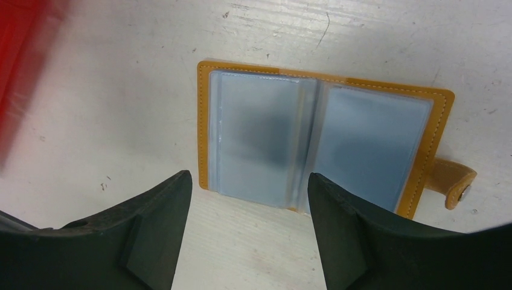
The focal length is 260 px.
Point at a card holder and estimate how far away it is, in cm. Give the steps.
Location: (292, 123)
Edges: (198, 129), (433, 157)
Apparent span = √((433 − 198)² + (157 − 129)²) = 237 px
Real span ≈ 16.3 cm
Depth = focal length × real span / apparent span = 260 × 16.3 / 237 = 17.9 cm
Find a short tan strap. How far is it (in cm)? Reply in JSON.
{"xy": [450, 172], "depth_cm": 15.1}
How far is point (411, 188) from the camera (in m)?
0.171
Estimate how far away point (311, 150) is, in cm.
17.6
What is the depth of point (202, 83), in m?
0.194
